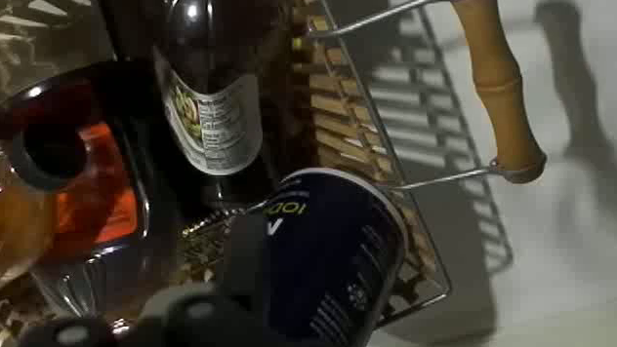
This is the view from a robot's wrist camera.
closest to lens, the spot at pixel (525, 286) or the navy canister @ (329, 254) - the navy canister @ (329, 254)
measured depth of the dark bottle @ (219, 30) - 0.301 metres
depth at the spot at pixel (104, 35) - 0.297 metres
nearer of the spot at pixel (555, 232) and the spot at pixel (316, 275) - the spot at pixel (316, 275)
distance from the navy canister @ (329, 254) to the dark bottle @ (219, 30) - 0.123 metres
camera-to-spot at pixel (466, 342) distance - 0.566 metres
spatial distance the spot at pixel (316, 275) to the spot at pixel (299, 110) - 0.103 metres
